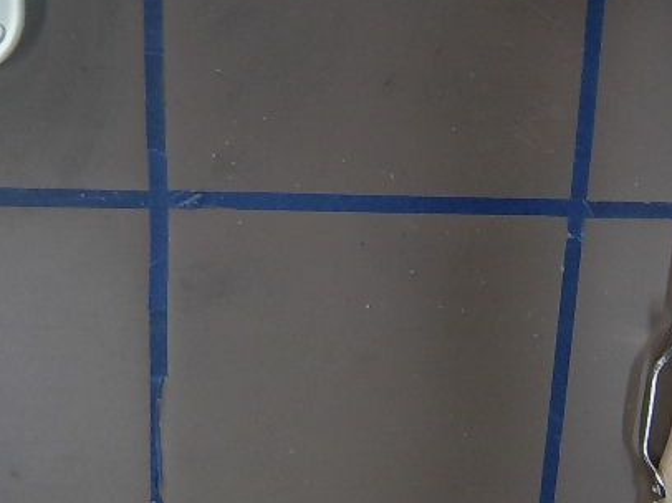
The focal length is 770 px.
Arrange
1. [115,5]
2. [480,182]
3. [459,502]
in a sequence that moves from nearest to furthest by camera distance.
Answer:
[115,5] → [480,182] → [459,502]

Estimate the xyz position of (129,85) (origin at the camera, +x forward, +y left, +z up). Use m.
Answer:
(0.411, 0.109, 0.088)

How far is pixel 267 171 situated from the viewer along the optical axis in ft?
1.39

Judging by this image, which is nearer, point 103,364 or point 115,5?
point 115,5

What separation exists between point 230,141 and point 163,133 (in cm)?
3.6

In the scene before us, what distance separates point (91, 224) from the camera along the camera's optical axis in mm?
421

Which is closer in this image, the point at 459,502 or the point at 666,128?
the point at 666,128

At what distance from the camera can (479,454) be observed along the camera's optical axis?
0.46m

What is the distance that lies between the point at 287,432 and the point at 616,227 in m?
0.23

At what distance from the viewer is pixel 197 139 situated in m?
0.42

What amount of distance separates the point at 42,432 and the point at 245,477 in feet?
0.39

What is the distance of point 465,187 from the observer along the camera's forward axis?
1.423 feet

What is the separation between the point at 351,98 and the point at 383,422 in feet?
0.62

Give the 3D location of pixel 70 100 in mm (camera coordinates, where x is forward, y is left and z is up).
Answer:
(410, 140, 80)

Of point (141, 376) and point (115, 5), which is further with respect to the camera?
point (141, 376)

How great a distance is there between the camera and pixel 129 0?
40.4 centimetres

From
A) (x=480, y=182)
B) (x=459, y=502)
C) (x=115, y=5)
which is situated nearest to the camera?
(x=115, y=5)

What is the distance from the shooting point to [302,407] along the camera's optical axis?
0.45 metres

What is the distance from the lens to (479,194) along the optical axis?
43.5 cm

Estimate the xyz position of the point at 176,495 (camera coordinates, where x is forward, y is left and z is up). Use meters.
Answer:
(0.451, 0.095, -0.145)

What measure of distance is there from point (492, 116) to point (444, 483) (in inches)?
8.73

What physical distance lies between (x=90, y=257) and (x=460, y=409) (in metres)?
0.23

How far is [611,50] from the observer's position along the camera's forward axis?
427mm
